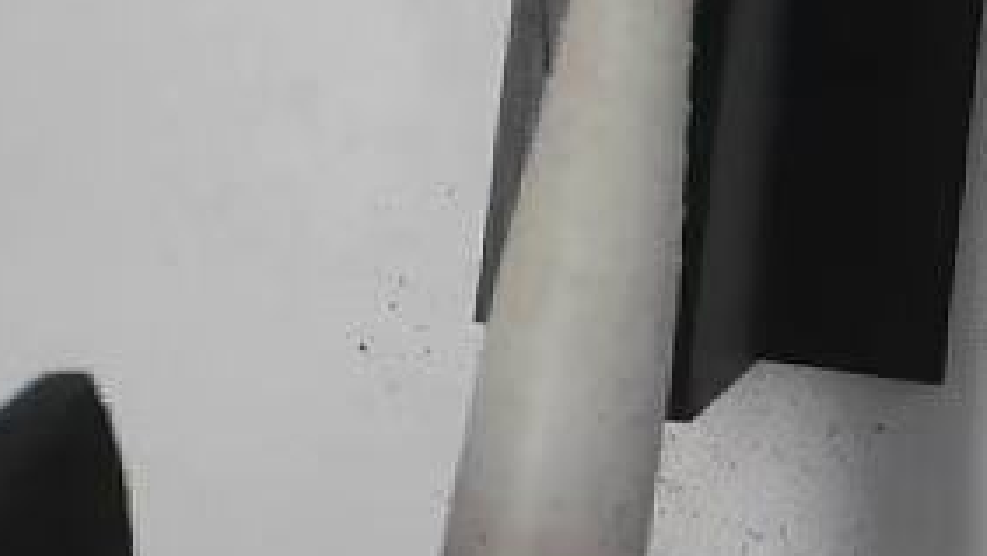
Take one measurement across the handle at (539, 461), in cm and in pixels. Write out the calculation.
Physical size ≈ 1.7 cm
Edges: (462, 449), (652, 480)
Size in pixels = √((652 - 462)² + (480 - 449)²) = 193 px
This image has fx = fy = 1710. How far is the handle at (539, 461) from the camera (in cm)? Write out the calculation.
Depth = focal length × physical size / size in pixels = 1710 × 1.7 / 193 = 15.1 cm
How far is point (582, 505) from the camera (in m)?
0.15
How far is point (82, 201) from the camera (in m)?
0.31
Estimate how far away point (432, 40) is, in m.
0.30
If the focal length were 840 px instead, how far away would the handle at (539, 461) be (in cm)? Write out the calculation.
Depth = focal length × physical size / size in pixels = 840 × 1.7 / 193 = 7.4 cm
